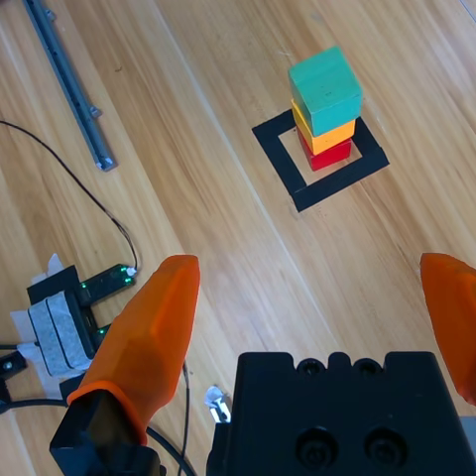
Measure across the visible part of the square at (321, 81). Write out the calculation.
Real size ~ 5.3 cm
Opposite edges: (309, 57), (342, 123)
Size in pixels = sqrt((342 - 309)**2 + (123 - 57)**2) = 74 px
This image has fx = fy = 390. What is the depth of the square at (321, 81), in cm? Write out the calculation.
Distance = focal length * real size / size in pixels = 390 * 5.3 / 74 = 27.9 cm
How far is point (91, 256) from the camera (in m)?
0.397
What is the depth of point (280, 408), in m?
0.072
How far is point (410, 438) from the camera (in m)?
0.067
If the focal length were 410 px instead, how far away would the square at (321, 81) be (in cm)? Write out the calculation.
Distance = focal length * real size / size in pixels = 410 * 5.3 / 74 = 29.4 cm
